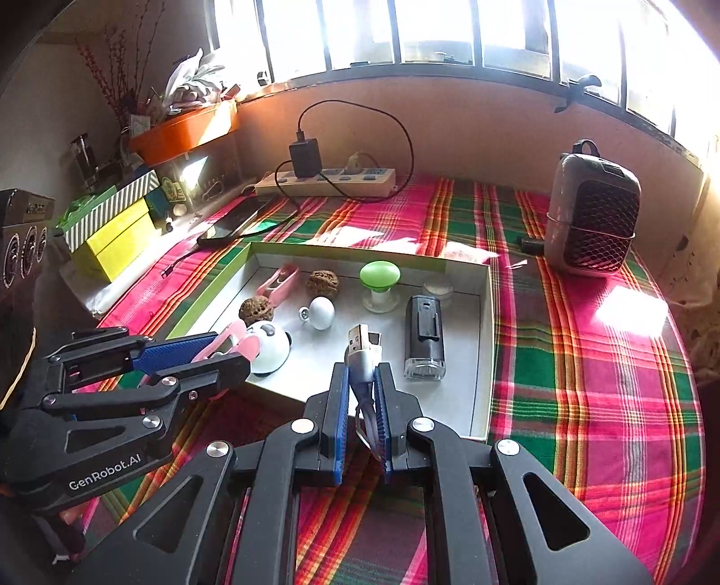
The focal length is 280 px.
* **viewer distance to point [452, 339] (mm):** 207
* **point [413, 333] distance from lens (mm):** 192
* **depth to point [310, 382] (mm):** 194
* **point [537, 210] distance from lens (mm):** 359
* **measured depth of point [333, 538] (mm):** 116
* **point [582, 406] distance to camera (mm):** 144
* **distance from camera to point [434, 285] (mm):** 226
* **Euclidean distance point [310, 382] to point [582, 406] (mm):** 209
